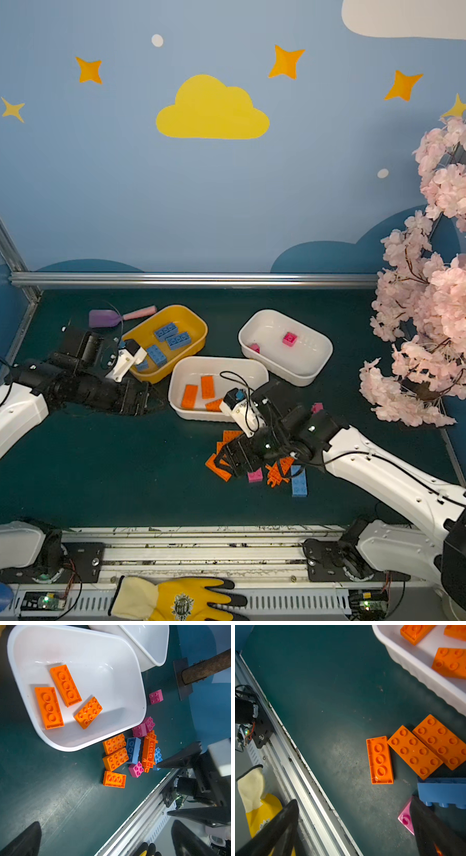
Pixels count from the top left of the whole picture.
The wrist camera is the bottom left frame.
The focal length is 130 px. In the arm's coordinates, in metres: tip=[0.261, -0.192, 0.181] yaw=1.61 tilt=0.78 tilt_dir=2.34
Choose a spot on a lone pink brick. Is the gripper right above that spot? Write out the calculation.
Lone pink brick: at (156, 696)
Going straight down, the gripper lands at: (48, 783)
Offset right in the image ≈ 0.306 m
Offset up in the image ≈ 0.214 m
Image right, in the arm's axes = (cos(yaw), sin(yaw)) = (cos(1.61), sin(1.61)) = (-0.039, 0.999)
Image up, in the arm's axes = (-sin(yaw), cos(yaw)) = (-0.999, -0.039)
Move = offset right × image right + offset up × image up = 0.306 × (-0.039, 0.999) + 0.214 × (-0.999, -0.039) = (-0.226, 0.297) m
Goal = tip + move = (0.261, -0.192) + (-0.226, 0.297) = (0.035, 0.105) m
Length of the move = √((-0.226)² + 0.297²) = 0.373 m
Lined up (within 0.02 m)? 0.373 ≥ 0.02, so no
